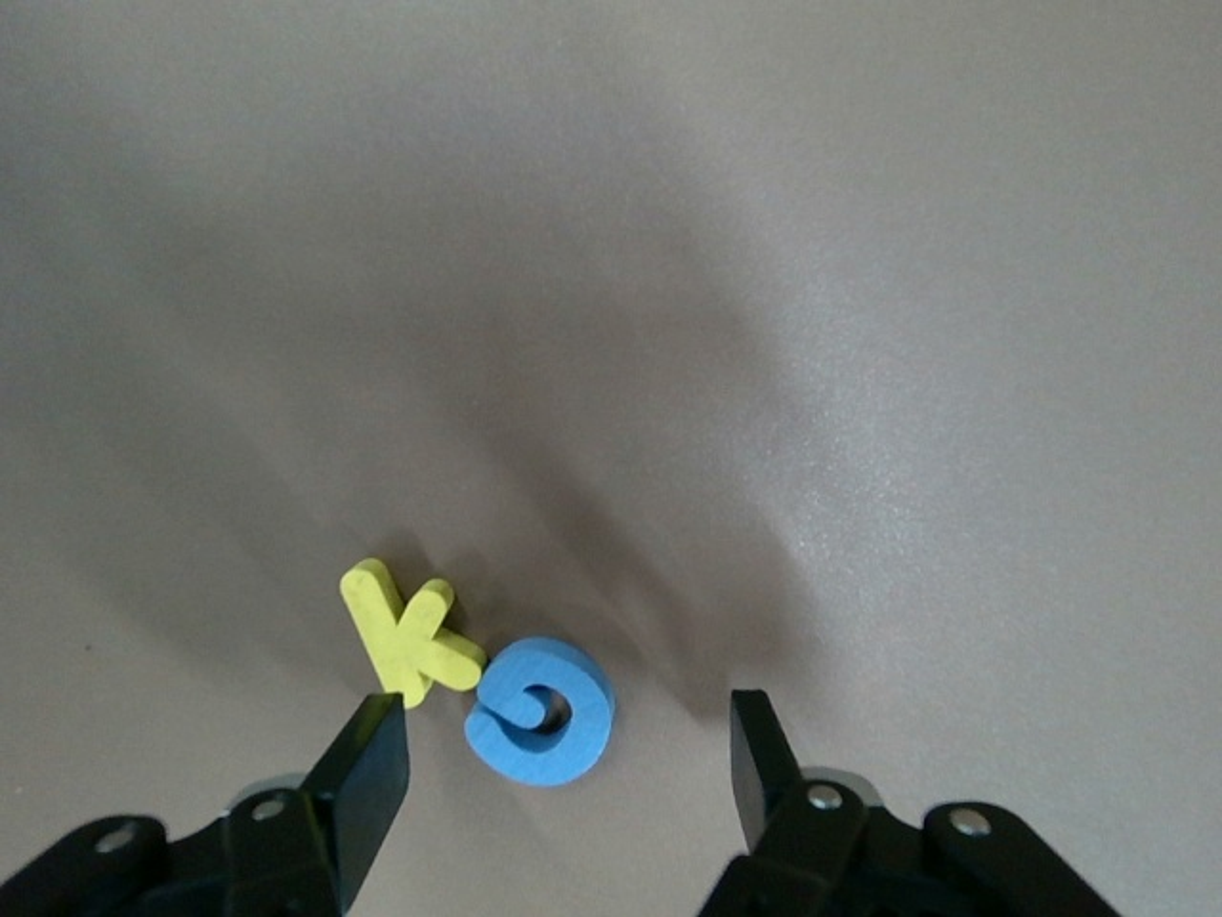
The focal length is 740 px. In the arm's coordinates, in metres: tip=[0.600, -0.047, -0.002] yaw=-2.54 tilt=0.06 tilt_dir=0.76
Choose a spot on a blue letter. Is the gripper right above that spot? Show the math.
Blue letter: at (541, 711)
Going straight down, the gripper lands at: (566, 730)
Offset right in the image ≈ -0.005 m
Offset up in the image ≈ 0.007 m
Image right, in the arm's axes = (cos(yaw), sin(yaw)) = (cos(-2.54), sin(-2.54)) = (-0.824, -0.566)
Image up, in the arm's axes = (-sin(yaw), cos(yaw)) = (0.566, -0.824)
Move = offset right * image right + offset up * image up = -0.005 * (-0.824, -0.566) + 0.007 * (0.566, -0.824) = (0.008, -0.003) m
Target = tip + move = (0.600, -0.047) + (0.008, -0.003) = (0.608, -0.050) m
Length of the move = sqrt(0.008^2 + (-0.003)^2) = 0.009 m
Lined up (within 0.02 m)? 0.009 < 0.02, so yes
